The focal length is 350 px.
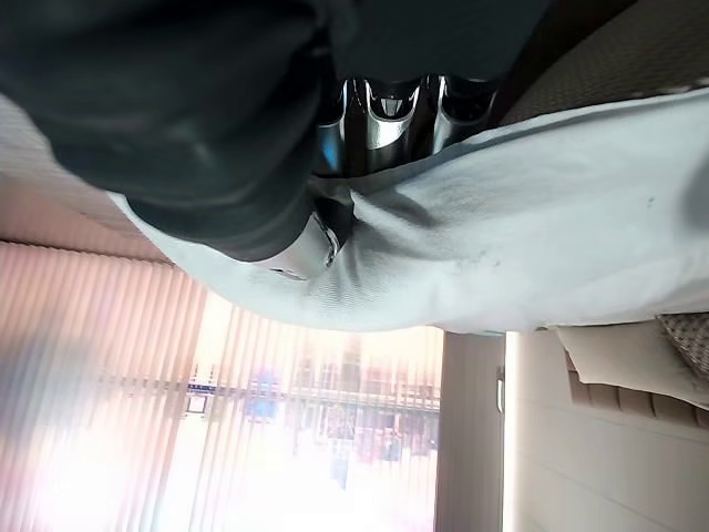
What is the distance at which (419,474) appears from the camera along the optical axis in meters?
1.868

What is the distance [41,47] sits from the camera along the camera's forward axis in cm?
8.5

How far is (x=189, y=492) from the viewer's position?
1.716 meters

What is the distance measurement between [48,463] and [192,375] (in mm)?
747

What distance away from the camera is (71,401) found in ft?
5.611

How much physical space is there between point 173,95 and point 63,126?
3.6 centimetres

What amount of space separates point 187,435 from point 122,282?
0.850 m

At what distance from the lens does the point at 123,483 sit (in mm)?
1686

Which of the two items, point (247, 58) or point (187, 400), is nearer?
point (247, 58)

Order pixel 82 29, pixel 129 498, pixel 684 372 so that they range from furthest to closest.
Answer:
pixel 129 498 → pixel 684 372 → pixel 82 29

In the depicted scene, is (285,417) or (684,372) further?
(285,417)

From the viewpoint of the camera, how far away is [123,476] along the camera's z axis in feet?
5.545

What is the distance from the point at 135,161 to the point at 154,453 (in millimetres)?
2006

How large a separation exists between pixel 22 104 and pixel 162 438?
6.507 feet

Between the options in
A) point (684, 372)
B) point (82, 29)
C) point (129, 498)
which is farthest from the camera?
point (129, 498)

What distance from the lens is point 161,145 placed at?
0.108 metres

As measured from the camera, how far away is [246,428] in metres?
1.791

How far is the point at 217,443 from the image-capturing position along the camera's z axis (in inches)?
69.43

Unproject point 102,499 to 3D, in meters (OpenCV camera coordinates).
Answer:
(-1.112, 1.018, 1.664)

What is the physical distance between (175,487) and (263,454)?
43.1cm

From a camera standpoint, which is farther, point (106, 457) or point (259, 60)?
point (106, 457)

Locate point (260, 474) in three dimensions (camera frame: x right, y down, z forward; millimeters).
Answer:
(-386, 958, 1769)

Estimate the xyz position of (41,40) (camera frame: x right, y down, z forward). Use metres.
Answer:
(-0.072, -0.059, 0.084)
